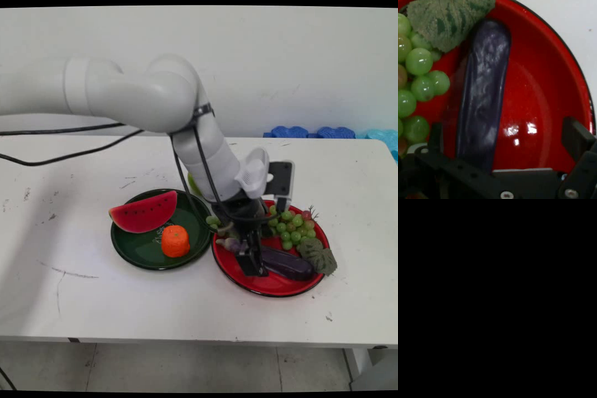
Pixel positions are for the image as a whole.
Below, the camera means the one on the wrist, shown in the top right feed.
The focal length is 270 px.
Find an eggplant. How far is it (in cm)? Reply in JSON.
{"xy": [484, 92], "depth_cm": 20.4}
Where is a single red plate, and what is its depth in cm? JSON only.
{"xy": [538, 78], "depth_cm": 23.8}
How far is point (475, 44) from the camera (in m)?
0.207
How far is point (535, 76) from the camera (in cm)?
23.9
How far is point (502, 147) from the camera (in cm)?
23.8
